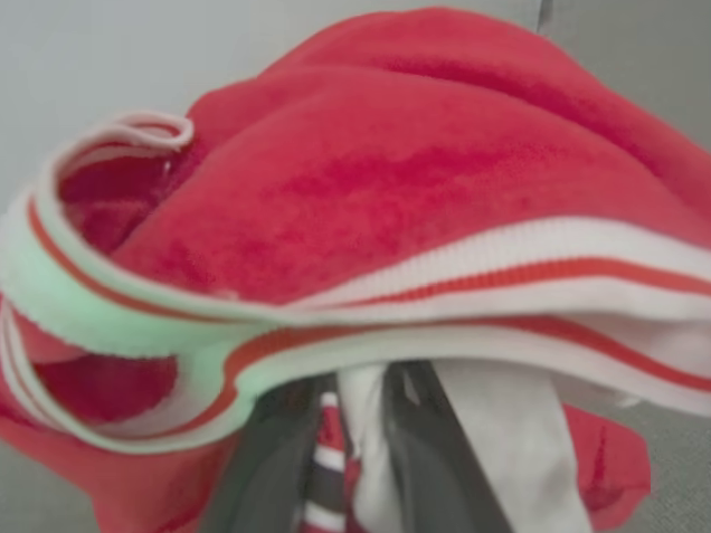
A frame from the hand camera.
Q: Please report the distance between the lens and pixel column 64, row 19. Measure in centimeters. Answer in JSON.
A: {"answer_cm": 38.6}
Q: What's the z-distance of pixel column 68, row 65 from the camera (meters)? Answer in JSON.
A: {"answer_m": 0.412}
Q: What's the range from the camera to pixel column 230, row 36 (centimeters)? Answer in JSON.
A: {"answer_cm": 46.8}
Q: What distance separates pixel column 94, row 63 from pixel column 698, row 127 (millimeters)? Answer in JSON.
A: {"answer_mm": 461}
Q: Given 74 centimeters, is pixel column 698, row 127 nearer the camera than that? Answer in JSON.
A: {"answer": true}
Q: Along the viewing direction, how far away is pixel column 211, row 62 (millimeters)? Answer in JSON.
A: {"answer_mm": 475}
